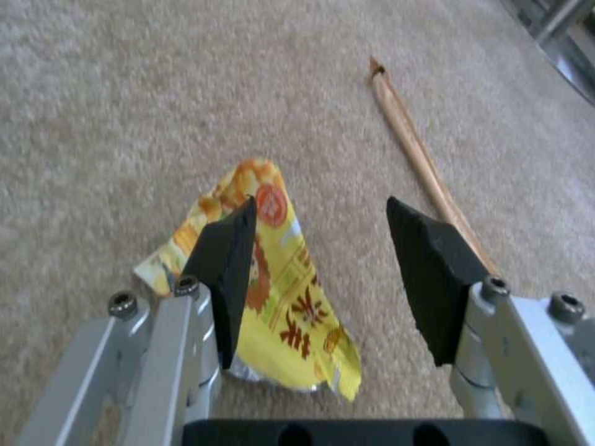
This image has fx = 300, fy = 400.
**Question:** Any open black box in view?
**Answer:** No.

**Question:** What distance is the yellow wrapper at x=292, y=310 from the camera at in mm?
**Answer:** ~160 mm.

